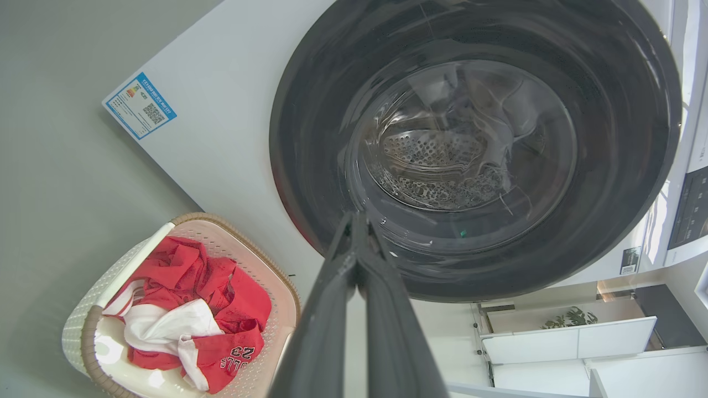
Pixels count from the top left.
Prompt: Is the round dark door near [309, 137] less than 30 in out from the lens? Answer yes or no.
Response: Yes.

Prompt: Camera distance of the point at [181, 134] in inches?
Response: The distance from the camera to the point at [181, 134] is 15.7 in.

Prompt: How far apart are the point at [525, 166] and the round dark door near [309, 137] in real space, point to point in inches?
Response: Between the point at [525, 166] and the round dark door near [309, 137], the distance is 11.4 in.

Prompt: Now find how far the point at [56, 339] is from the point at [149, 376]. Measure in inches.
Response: The vector from the point at [149, 376] to the point at [56, 339] has a length of 4.9 in.

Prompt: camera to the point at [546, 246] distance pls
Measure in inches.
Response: In camera coordinates, the point at [546, 246] has a depth of 15.5 in.

